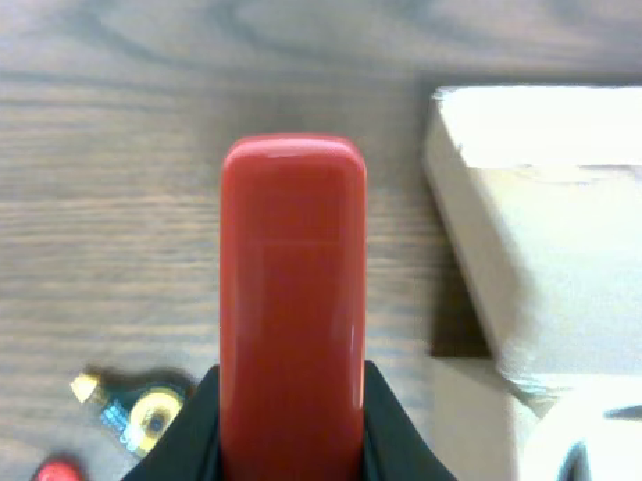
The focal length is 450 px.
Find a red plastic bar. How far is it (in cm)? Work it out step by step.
Pixel: (293, 182)
Endpoints: (222, 307), (365, 308)
Apparent span = √((365 − 222)² + (308 − 307)²) = 143 px
Actual span ≈ 2.1 cm
Distance from the camera = focal length × actual span / apparent span = 450 × 2.1 / 143 = 6.6 cm
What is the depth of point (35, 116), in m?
0.27
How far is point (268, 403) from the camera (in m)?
0.07
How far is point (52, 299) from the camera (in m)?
0.25
